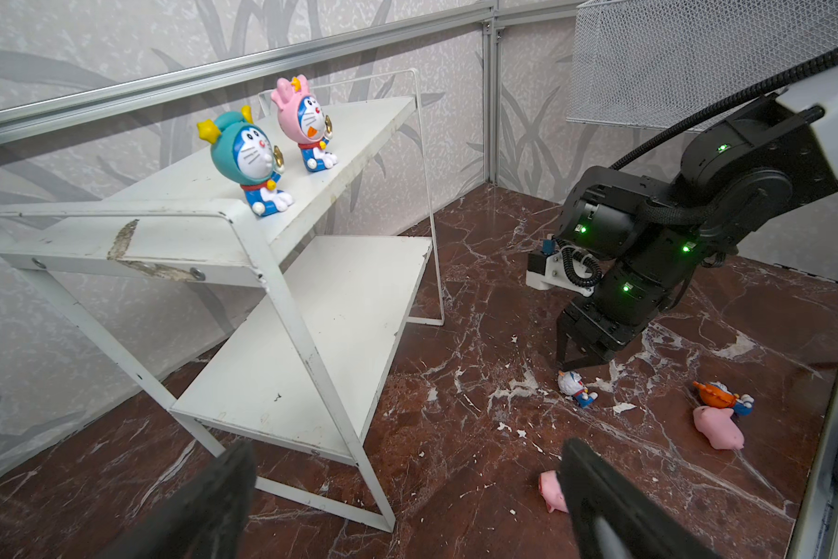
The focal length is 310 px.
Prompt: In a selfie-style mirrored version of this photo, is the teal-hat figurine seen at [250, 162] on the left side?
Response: no

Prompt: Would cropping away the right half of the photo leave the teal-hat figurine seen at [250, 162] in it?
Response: yes

